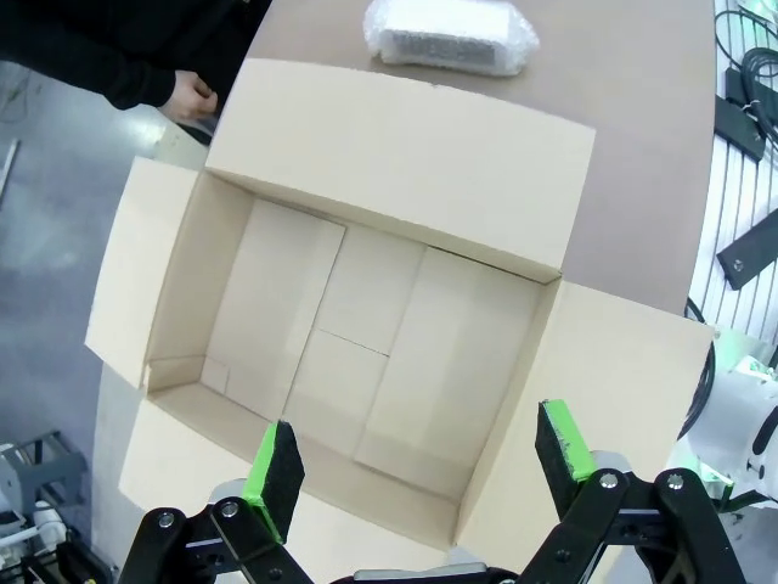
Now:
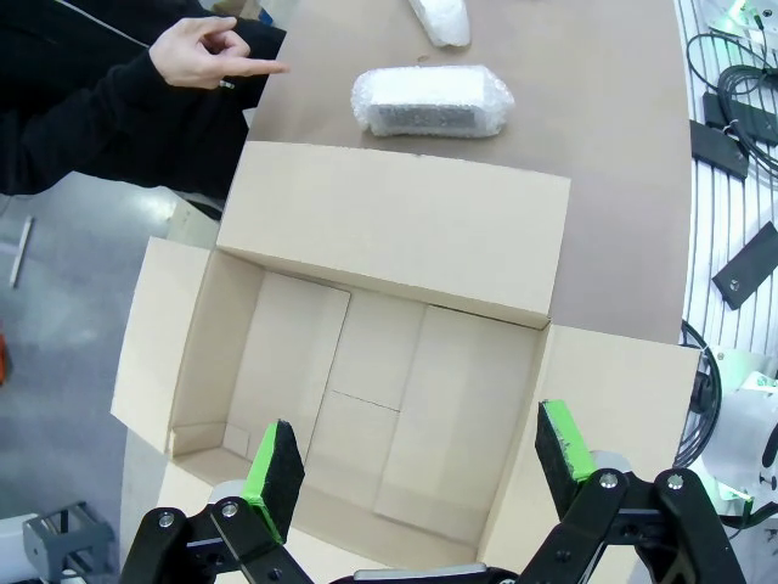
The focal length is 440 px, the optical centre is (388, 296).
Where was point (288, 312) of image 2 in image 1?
[277, 242]
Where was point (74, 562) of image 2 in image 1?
[47, 494]
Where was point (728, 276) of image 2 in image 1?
[733, 255]
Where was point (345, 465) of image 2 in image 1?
[328, 409]
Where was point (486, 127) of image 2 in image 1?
[506, 66]
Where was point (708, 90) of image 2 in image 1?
[731, 66]
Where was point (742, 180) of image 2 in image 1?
[756, 162]
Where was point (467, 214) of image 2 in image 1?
[483, 154]
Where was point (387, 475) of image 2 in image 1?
[370, 422]
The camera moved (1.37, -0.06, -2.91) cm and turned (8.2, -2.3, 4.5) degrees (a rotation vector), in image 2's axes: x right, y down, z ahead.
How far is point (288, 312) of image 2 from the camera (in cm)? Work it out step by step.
In image 1: (277, 242)
Lens distortion: small
Corrected for the turn = (277, 242) rotated by (-8.2, 2.3, -4.5) degrees = (295, 313)
Disparity in x = 295 - 288 = 7 px, too small to triangulate
Estimated depth ~ 52.4 cm
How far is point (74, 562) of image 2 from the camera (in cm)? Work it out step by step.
In image 1: (47, 494)
Lens distortion: too large to triangulate
Estimated depth ~ 157.3 cm
